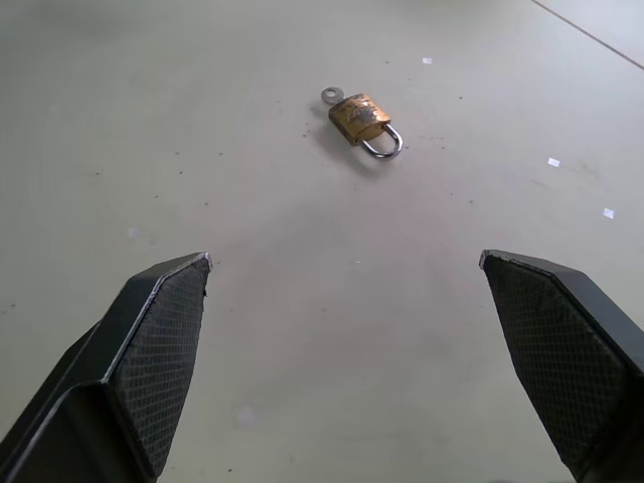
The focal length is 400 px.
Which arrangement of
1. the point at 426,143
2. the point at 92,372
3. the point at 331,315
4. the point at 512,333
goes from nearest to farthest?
the point at 92,372 → the point at 512,333 → the point at 331,315 → the point at 426,143

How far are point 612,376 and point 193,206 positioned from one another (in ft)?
0.548

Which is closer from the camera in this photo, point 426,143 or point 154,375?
point 154,375

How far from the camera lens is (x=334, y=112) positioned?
8.18 inches

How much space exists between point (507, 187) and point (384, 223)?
6.6 cm

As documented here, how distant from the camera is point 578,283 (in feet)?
0.237

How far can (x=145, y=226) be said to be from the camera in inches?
7.04

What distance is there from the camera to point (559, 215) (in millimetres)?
185

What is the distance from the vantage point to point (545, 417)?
7.3 centimetres

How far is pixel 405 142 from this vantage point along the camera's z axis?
0.207 meters

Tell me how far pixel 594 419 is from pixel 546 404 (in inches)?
0.44

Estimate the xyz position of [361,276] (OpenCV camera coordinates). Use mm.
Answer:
(18, 14, 163)

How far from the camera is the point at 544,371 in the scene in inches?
2.90

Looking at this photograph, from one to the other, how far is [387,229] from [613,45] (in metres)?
0.209

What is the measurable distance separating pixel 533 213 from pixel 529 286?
12.2cm

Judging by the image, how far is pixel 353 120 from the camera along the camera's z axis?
0.666ft

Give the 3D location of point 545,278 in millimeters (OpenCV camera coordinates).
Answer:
(44, 7, 75)

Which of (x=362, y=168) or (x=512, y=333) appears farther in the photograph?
(x=362, y=168)

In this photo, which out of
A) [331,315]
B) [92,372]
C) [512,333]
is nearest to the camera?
[92,372]

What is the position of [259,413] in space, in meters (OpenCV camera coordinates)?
(-0.018, 0.053, 0.122)

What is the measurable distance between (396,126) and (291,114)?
0.189 ft

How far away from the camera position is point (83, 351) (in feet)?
0.199

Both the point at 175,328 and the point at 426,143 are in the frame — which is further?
the point at 426,143
